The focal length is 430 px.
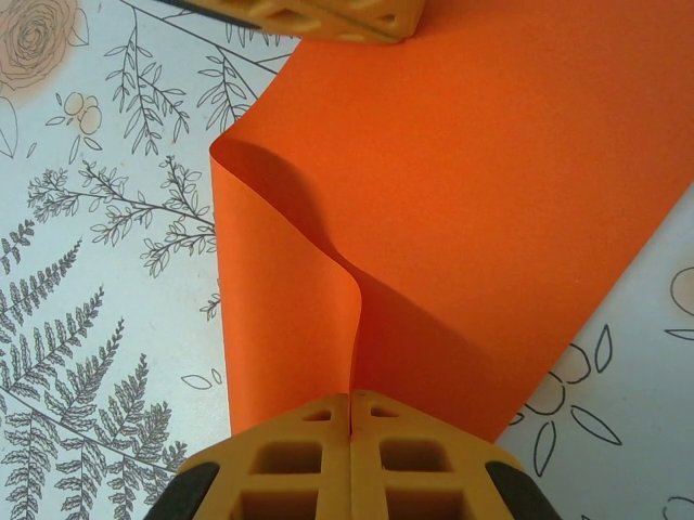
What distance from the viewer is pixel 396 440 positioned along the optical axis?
0.236 ft

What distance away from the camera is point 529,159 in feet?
0.298

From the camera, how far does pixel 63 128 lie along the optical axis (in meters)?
0.140

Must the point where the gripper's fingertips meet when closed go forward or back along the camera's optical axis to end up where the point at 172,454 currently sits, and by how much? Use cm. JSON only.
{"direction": "forward", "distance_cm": 1.8}

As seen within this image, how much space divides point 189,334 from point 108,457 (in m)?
0.042

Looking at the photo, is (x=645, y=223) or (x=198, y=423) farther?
(x=198, y=423)

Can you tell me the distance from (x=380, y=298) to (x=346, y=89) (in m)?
0.053

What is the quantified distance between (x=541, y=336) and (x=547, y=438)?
0.068ft

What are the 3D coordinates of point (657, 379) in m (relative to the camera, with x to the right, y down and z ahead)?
(0.061, 0.024, 0.083)

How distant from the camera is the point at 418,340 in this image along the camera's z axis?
0.094 metres

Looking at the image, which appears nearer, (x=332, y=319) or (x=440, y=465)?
(x=440, y=465)

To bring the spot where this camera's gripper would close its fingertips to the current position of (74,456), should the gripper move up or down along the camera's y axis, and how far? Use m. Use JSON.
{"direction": "down", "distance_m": 0.022}

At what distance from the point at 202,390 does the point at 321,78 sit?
0.285 feet

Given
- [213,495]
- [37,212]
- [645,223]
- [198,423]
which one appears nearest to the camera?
[213,495]

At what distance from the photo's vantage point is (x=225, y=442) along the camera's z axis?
7.0 centimetres

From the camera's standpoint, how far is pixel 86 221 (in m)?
0.132

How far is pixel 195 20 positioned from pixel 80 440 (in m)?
0.129

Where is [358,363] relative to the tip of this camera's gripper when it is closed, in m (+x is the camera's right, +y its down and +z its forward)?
(0.002, -0.010, 0.004)

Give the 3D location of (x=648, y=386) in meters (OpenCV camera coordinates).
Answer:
(0.059, 0.025, 0.083)

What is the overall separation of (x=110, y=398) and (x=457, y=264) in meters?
0.102

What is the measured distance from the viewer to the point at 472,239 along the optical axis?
0.093 m

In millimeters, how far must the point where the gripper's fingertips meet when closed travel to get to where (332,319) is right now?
22

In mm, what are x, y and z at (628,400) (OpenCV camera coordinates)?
(55, 28, 84)

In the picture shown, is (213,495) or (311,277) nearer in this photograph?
(213,495)

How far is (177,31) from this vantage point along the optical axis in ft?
0.432

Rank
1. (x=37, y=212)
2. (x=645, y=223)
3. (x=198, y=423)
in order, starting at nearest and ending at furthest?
(x=645, y=223) < (x=198, y=423) < (x=37, y=212)

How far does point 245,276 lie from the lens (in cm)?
10.7
